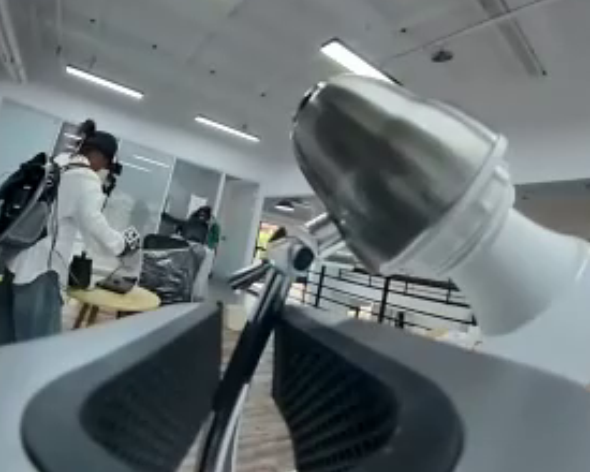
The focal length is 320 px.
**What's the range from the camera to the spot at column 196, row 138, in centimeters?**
Around 562.3 cm.

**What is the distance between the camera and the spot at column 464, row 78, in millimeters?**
Looks like 3583 mm.

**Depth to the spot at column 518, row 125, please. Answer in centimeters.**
332.3 cm from the camera.

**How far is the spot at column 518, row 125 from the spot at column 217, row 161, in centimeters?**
Looks like 479.7 cm.

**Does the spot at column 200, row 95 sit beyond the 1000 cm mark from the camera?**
no

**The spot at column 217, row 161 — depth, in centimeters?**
Its depth is about 578.2 cm.

